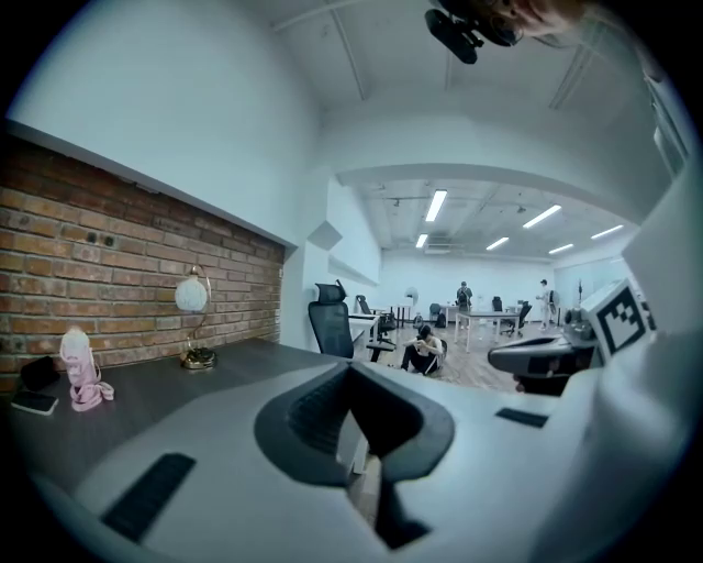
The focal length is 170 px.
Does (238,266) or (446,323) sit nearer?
(238,266)

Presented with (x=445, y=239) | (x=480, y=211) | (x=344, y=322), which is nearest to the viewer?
(x=344, y=322)

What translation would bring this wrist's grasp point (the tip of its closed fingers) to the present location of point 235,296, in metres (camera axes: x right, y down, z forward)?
(-0.669, 0.031, 0.731)

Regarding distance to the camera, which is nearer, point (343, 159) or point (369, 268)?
point (343, 159)

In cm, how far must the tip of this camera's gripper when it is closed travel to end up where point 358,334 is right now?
447.7

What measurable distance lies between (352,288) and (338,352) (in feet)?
6.75

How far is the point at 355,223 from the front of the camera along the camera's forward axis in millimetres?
2802

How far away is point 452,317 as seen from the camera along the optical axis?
4945 mm

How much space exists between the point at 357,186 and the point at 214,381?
3.37m

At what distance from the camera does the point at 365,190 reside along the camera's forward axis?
3.04 meters

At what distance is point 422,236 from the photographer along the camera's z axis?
15.312 ft

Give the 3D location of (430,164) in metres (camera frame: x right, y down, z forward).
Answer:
(0.649, -0.956, 1.103)

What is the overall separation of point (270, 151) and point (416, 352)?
262.5 cm

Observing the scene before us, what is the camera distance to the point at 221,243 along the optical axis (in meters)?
0.74

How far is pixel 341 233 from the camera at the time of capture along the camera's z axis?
1489 millimetres

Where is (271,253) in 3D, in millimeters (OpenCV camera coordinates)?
(-572, -207, 1132)

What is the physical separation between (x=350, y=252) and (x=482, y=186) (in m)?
2.94

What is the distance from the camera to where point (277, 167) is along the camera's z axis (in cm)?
91.6

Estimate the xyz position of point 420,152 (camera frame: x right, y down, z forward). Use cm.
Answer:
(58.3, -108.2, 111.2)

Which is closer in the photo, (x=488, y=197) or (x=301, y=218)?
(x=301, y=218)

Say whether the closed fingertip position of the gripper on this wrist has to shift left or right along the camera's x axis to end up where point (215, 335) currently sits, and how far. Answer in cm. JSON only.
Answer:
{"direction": "left", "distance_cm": 71.1}

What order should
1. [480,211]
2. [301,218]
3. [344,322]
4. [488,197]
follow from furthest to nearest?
[480,211] > [488,197] > [344,322] > [301,218]

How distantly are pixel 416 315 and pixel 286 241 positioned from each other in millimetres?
4845

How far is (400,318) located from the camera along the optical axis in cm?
508.4

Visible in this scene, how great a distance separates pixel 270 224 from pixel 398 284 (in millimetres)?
4738

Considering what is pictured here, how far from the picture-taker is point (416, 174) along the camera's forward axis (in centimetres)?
124.7

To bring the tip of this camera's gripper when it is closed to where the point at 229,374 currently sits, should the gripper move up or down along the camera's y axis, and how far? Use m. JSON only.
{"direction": "down", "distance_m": 0.294}
